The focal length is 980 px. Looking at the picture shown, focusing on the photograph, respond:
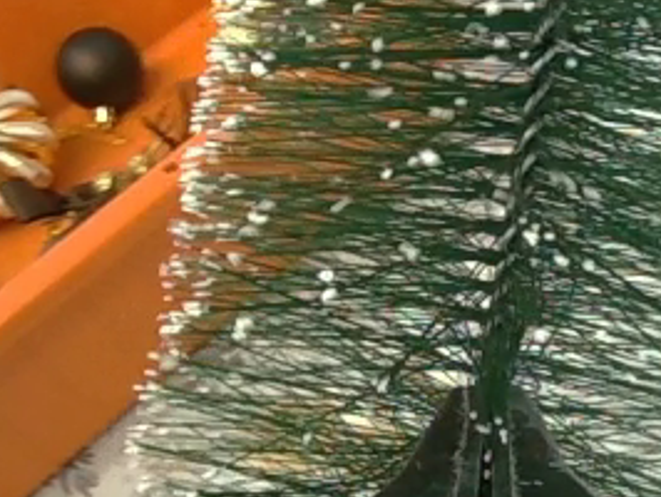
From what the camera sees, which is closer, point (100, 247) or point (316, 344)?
point (316, 344)

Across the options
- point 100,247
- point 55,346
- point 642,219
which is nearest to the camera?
point 642,219

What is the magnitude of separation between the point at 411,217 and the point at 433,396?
27mm

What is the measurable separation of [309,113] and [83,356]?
266mm

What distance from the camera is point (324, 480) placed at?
0.481 feet

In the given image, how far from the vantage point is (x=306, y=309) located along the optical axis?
148mm

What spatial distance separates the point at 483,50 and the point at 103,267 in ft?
0.776

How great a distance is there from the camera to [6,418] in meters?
0.381

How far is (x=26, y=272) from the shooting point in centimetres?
35.2

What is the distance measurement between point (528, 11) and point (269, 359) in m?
0.065

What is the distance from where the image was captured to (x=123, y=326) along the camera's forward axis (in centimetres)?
39.6

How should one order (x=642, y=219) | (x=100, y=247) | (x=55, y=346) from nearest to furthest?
(x=642, y=219), (x=100, y=247), (x=55, y=346)

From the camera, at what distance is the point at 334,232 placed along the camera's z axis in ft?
0.483

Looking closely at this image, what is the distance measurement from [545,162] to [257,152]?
0.141 ft

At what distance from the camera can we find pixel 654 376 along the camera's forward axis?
0.463ft

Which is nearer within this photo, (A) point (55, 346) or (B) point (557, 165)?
(B) point (557, 165)

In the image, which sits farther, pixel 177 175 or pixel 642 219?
pixel 177 175

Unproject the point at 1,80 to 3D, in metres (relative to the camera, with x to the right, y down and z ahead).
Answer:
(-0.180, -0.093, 0.582)

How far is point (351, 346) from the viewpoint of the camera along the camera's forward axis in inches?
5.81

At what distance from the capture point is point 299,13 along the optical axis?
14.9cm

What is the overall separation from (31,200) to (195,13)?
0.231m

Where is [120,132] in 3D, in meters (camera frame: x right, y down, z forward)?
(-0.115, -0.064, 0.576)

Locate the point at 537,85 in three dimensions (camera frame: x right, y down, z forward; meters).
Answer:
(0.031, -0.024, 0.143)
